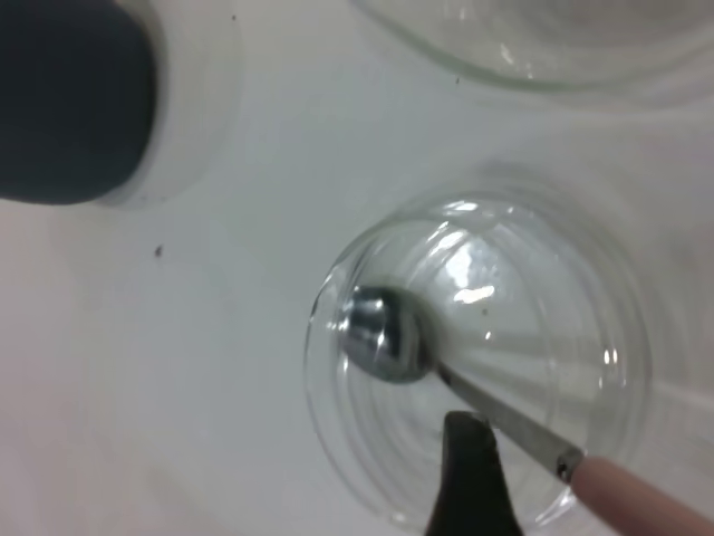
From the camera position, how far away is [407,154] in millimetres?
197

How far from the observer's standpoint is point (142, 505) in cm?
28.9

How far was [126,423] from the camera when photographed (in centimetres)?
29.9

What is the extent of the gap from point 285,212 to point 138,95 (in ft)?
0.300

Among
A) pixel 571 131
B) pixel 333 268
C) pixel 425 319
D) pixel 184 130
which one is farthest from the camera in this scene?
pixel 184 130

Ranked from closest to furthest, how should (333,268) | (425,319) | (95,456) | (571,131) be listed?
1. (571,131)
2. (425,319)
3. (333,268)
4. (95,456)

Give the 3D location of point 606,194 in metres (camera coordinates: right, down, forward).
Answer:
(0.059, -0.018, 0.158)

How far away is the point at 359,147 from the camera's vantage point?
210mm

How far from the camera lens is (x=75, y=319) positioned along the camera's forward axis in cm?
33.4

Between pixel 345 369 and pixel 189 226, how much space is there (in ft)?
0.325

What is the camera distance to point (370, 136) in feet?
0.678

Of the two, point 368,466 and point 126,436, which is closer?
point 368,466

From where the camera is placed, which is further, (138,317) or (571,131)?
(138,317)

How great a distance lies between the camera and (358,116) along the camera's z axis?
21.0 cm

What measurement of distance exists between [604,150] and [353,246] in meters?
0.080

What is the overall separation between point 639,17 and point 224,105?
153 mm

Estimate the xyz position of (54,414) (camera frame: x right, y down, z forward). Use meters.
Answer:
(-0.150, 0.071, 0.346)

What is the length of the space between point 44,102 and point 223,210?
0.074m

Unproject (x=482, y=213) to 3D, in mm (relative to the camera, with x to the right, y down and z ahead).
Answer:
(35, -16, 180)

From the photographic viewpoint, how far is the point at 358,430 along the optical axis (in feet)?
0.681

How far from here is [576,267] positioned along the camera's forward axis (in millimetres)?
162

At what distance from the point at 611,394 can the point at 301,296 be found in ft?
0.345

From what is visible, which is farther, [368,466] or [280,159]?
[280,159]
